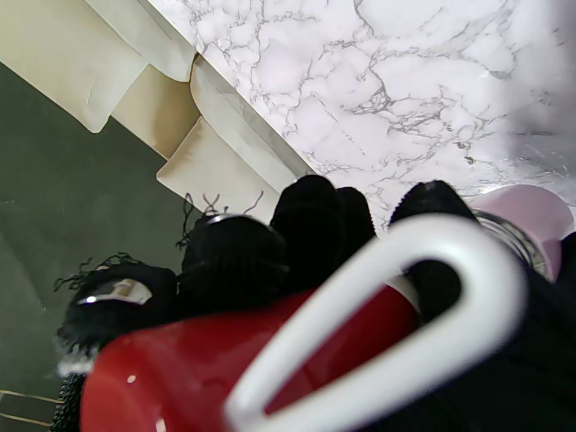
How far off is pixel (86, 77) from whoever took this picture?
47.8 centimeters.
In terms of distance to the camera, which is greater: pixel (216, 62) or pixel (111, 185)?
Pixel (111, 185).
What is the distance between pixel (16, 374) and pixel (192, 204), measured point to point?
41.4 centimeters.
Depth of pixel (186, 137) from the viewer?
61.1 centimeters.
